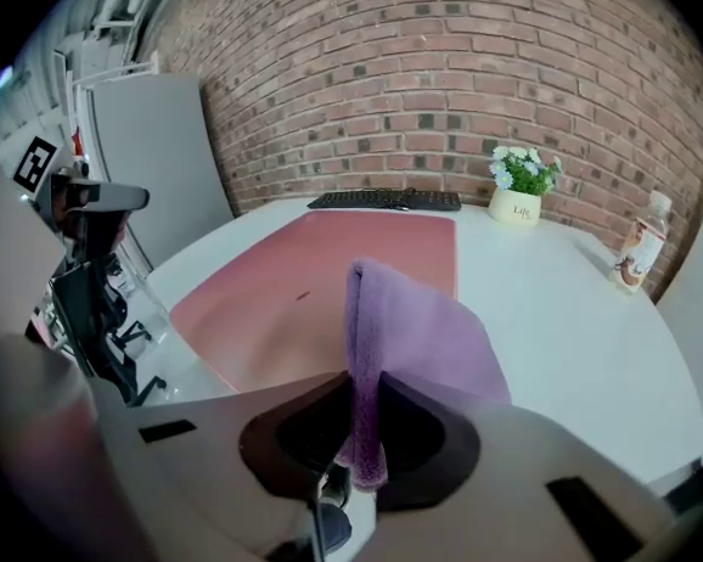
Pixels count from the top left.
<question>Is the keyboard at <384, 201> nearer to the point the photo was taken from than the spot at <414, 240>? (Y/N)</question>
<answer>N</answer>
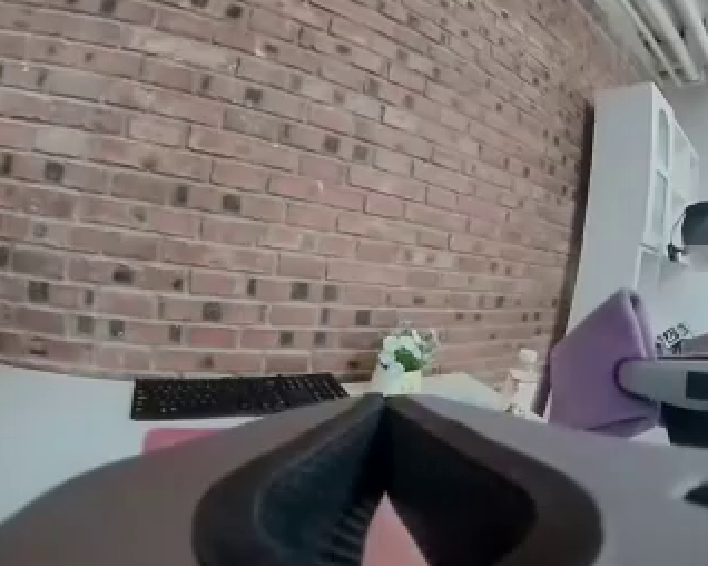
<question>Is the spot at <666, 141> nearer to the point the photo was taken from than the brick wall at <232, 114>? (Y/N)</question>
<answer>N</answer>
